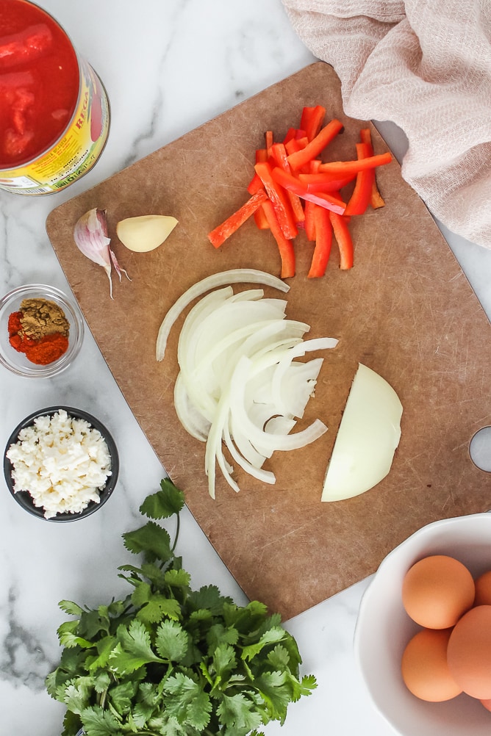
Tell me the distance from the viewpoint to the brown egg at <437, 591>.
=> Around 45.8 cm.
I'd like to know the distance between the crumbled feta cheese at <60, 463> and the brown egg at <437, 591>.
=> Around 22.9 cm, point to point.
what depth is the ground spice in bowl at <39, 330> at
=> Estimated at 52.5 cm.
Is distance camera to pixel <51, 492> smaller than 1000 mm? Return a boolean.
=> true
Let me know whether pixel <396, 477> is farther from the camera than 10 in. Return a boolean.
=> true
